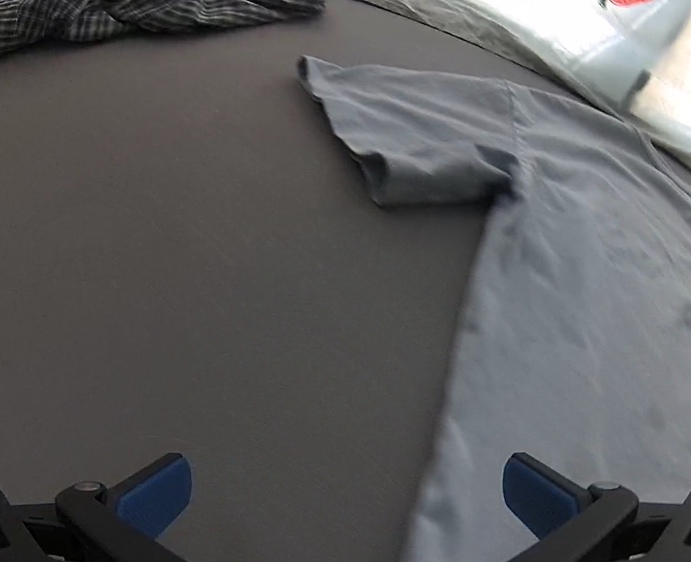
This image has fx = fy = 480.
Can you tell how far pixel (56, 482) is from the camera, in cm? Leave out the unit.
16.0
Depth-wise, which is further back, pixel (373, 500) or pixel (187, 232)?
pixel (187, 232)
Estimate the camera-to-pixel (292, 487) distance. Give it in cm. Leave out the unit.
18.7
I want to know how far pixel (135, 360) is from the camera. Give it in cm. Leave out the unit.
20.3
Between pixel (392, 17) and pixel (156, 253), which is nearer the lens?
pixel (156, 253)
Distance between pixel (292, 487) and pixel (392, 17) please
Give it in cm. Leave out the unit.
53.9
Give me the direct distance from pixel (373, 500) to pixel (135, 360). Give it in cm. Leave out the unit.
12.5
